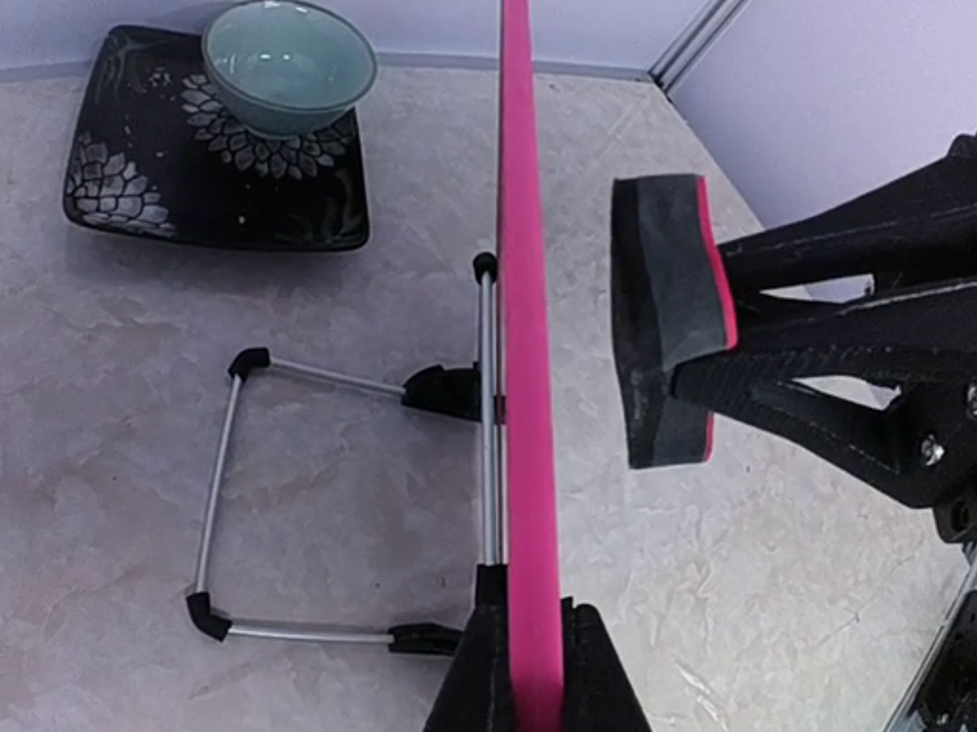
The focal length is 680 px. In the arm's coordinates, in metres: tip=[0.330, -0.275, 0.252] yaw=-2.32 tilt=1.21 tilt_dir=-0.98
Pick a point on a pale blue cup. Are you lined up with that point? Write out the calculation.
Pale blue cup: at (291, 67)
Where the gripper would land if lowered straight down: (267, 705)
Error right in the picture: about -0.076 m (as if seen from straight overhead; perspective puts the point's pixel right of the landing spot)
Error up in the picture: about 0.387 m
Picture right, in the arm's axes = (cos(yaw), sin(yaw)) = (cos(-2.32), sin(-2.32)) = (-0.681, -0.732)
Picture up, in the arm's axes = (-sin(yaw), cos(yaw)) = (0.732, -0.681)
Move = error right * picture right + error up * picture up = -0.076 * (-0.681, -0.732) + 0.387 * (0.732, -0.681) = (0.335, -0.208) m
New position = tip + move = (0.330, -0.275) + (0.335, -0.208) = (0.665, -0.483) m
Length of the move = sqrt(0.335^2 + (-0.208)^2) = 0.394 m
Lined up (within 0.02 m)? 0.394 >= 0.02, so no
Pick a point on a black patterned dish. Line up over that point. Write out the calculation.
Black patterned dish: at (165, 164)
Where the gripper would land if lowered straight down: (267, 705)
Error right in the picture: about -0.130 m
Error up in the picture: about 0.291 m
Picture right, in the arm's axes = (cos(yaw), sin(yaw)) = (cos(-2.32), sin(-2.32)) = (-0.681, -0.732)
Picture up, in the arm's axes = (-sin(yaw), cos(yaw)) = (0.732, -0.681)
Move = error right * picture right + error up * picture up = -0.130 * (-0.681, -0.732) + 0.291 * (0.732, -0.681) = (0.302, -0.103) m
New position = tip + move = (0.330, -0.275) + (0.302, -0.103) = (0.632, -0.378) m
Length of the move = sqrt(0.302^2 + (-0.103)^2) = 0.319 m
Lined up before the move (within 0.02 m)? 0.319 >= 0.02, so no
